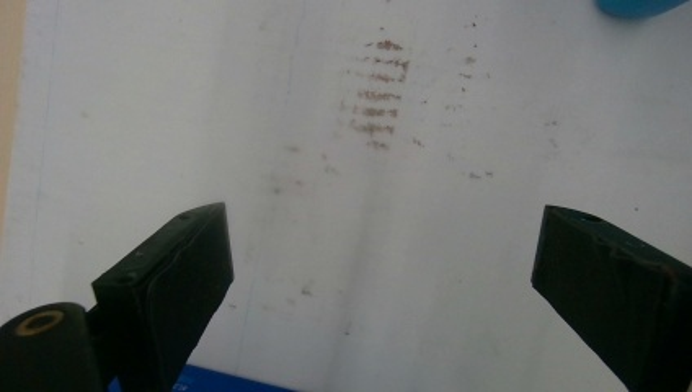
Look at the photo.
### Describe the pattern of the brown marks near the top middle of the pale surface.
They form a column of short, roughly parallel horizontal streaks, like the rungs of a ladder.

### What's the camera depth reading for the smudges at <376, 93>?
approximately 24.0 cm

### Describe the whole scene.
Two black gripper fingers reach in from the lower left and right over a dull white surface with faint lines and scattered brown smudges. Part of a rounded blue object shows at the top right, and a flat blue strip with some pale lettering shows at the bottom left. A tan strip runs along the upper left edge.

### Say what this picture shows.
A pair of dark gripper fingers is held open above a whitish surface marked with brownish smudges, with bits of blue objects at the edges.

### Estimate the real-world distance between pixel <203, 154> and the smudges at <376, 93>.
approximately 13.1 cm

